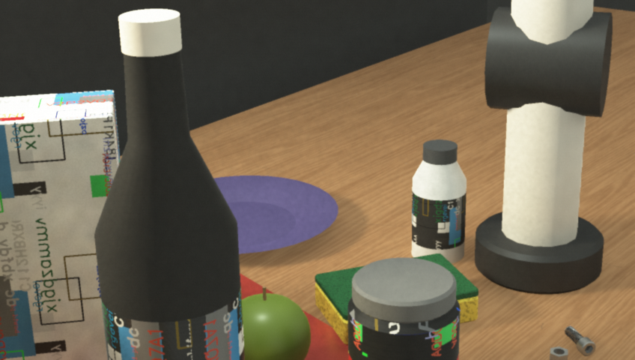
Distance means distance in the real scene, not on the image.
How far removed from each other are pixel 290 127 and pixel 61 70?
0.291m

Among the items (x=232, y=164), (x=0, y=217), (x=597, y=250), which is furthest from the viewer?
(x=232, y=164)

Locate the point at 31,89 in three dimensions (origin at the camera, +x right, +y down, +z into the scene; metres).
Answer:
(-0.346, -0.109, 1.275)

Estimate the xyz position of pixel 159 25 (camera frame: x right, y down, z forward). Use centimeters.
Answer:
(-7.6, -7.5, 51.1)

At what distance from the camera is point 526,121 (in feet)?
2.807

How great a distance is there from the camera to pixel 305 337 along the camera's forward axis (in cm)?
75.2

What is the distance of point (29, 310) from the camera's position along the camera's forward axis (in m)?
0.689

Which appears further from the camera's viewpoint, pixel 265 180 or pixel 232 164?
pixel 232 164

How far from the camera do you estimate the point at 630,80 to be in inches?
57.59

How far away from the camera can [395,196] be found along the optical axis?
1.091 m

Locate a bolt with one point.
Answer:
(580, 341)

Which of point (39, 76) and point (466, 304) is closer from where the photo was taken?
point (466, 304)

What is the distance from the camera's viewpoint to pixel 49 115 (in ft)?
2.143

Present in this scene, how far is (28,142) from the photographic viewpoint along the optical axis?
64.9cm

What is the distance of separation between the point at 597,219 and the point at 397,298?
17.15 inches

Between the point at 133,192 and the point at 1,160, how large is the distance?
156mm

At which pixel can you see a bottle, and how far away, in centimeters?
[439, 202], 91.7 centimeters

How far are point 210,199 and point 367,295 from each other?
0.508 feet

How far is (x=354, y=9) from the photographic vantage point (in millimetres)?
1735
